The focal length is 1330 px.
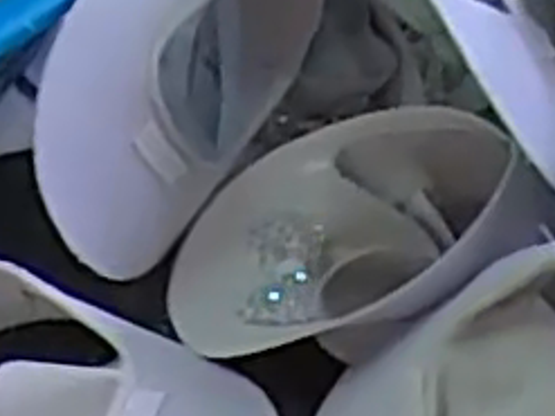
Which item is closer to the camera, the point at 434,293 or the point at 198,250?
the point at 434,293

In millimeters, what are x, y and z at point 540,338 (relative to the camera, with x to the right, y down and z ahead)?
(92, 46, 468)

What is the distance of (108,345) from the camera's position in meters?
0.52

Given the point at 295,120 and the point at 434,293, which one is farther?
the point at 295,120

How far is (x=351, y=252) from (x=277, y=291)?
0.113 feet

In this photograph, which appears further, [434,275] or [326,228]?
[326,228]

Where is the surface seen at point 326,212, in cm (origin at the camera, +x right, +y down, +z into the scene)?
(2.1, 0.2, 56.9)

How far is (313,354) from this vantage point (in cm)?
52.7

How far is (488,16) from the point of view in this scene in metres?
0.51

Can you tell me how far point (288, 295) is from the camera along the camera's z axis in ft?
1.77

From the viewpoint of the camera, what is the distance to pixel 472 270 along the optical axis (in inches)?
20.07

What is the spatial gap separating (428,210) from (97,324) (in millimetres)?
147

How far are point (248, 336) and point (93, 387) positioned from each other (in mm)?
70

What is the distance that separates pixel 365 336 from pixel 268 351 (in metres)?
0.04

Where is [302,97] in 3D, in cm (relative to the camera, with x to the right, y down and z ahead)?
(1.1, -5.0, 60.9)

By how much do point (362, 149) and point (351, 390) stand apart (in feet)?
0.39

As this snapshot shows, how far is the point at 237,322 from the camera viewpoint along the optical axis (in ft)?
1.79

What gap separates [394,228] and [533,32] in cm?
9.9

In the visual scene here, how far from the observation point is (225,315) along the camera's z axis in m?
0.55

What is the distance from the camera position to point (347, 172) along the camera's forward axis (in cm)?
57.1

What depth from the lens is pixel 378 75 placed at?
61.6cm
